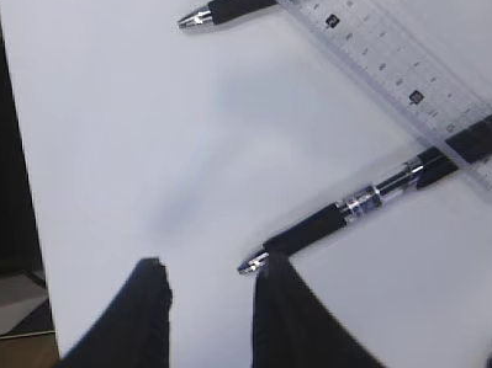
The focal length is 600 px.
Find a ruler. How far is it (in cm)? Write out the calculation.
Position in the image: (373, 47)
Edges: (363, 81), (410, 32)
Span in the image = √((410 - 363)² + (81 - 32)²) = 68 px
Real span ≈ 3.0 cm
Depth = focal length × real span / span in the image = 600 × 3.0 / 68 = 26.5 cm
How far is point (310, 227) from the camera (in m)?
0.279
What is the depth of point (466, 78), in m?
0.284
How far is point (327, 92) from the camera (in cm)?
28.7
